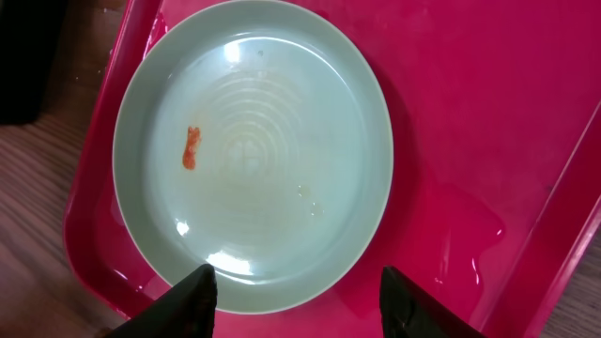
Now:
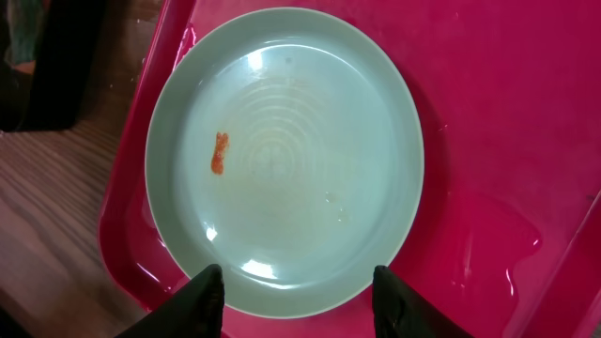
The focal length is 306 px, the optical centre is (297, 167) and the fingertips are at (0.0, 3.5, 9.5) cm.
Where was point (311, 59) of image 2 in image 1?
[284, 52]
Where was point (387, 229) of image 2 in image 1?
[358, 222]
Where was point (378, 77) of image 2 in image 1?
[350, 71]
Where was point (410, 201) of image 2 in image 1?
[380, 194]
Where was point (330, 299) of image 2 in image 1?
[302, 293]
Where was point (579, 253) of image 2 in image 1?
[539, 241]
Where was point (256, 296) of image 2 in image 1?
[229, 292]
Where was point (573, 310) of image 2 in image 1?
[532, 295]
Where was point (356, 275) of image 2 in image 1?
[328, 269]
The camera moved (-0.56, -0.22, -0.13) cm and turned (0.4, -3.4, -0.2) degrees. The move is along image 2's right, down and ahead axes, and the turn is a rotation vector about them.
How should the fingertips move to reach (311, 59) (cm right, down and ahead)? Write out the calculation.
Match in image 1: (284, 52)
Lens distortion: small
With the camera's turn undone = (284, 52) rotated by (-0.4, 3.4, 0.2) degrees = (303, 55)
Shift in x = 303 - 311 = -8 px, too small to triangulate
Estimated depth ≈ 18.9 cm
Right of the camera = (x - centre x) * depth / focal length = (311 - 297) * 18.9 / 306 = 0.9 cm
Down from the camera = (y - centre y) * depth / focal length = (59 - 167) * 18.9 / 306 = -6.7 cm
Offset = (right, down, depth) - fingertips = (0.9, -6.7, 18.9) - (0.0, 3.5, 9.5) = (0.9, -10.2, 9.4) cm
Between the fingers? no
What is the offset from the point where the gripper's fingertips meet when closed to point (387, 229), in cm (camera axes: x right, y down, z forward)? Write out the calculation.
Match in image 1: (358, 222)
Lens distortion: small
With the camera's turn undone = (358, 222) rotated by (-0.4, 3.4, 0.2) degrees = (377, 225)
Shift in x = 377 - 387 = -10 px
Pixels from centre = 377 - 297 = 80 px
Depth = (focal length * move right - pixels from centre * move ahead) / shift = (306 * (-0.56) - 80 * (-0.13)) / (-10) = (-171.36 - (-10.4)) / (-10) = -160.96 / (-10) = 16.1 cm
Right of the camera = (x - centre x) * depth / focal length = (387 - 297) * 16.1 / 306 = 4.7 cm
Down from the camera = (y - centre y) * depth / focal length = (229 - 167) * 16.1 / 306 = 3.3 cm
Offset = (right, down, depth) - fingertips = (4.7, 3.3, 16.1) - (0.0, 3.5, 9.5) = (4.7, -0.2, 6.6) cm
Between the fingers? no
